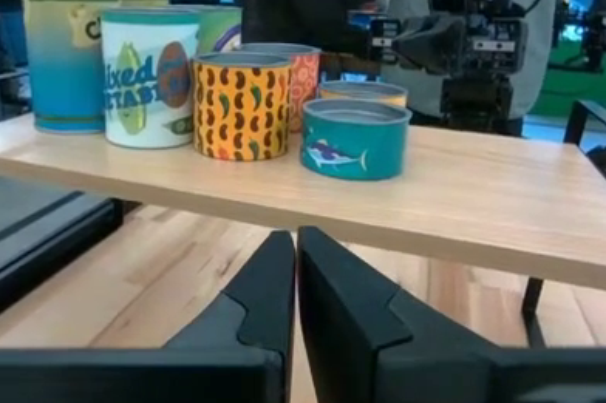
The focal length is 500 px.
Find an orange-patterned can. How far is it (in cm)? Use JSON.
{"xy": [243, 79], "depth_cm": 29.0}
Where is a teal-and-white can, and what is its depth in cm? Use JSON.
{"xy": [150, 33], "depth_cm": 29.7}
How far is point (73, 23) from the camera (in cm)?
32.2
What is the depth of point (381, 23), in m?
0.62
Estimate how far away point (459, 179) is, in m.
0.30
